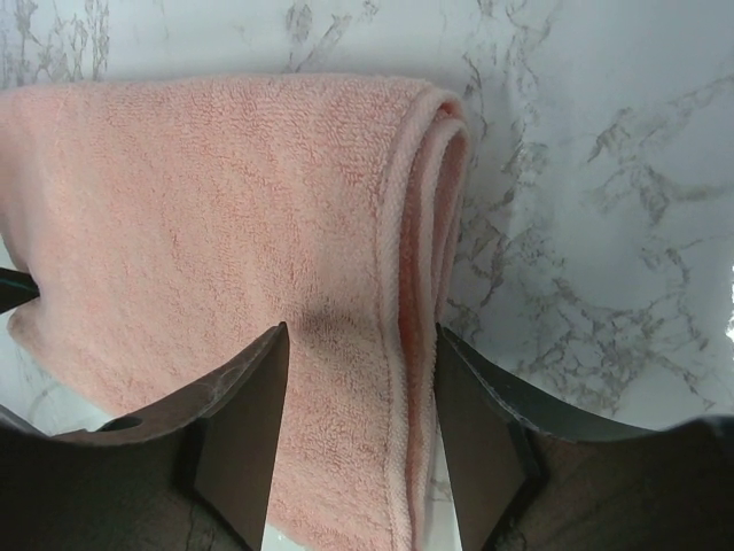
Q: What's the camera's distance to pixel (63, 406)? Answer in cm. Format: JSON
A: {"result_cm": 37.9}
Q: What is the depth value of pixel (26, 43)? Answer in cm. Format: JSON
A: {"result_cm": 28.4}
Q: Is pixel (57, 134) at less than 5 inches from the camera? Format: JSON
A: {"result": false}
